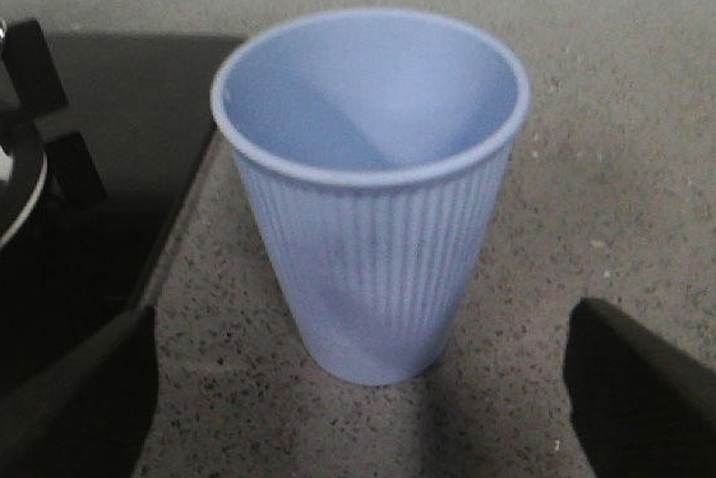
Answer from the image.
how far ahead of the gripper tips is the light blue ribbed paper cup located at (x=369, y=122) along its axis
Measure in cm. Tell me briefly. The light blue ribbed paper cup is 11.1 cm ahead.
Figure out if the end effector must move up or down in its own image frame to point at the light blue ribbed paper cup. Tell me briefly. Shift up.
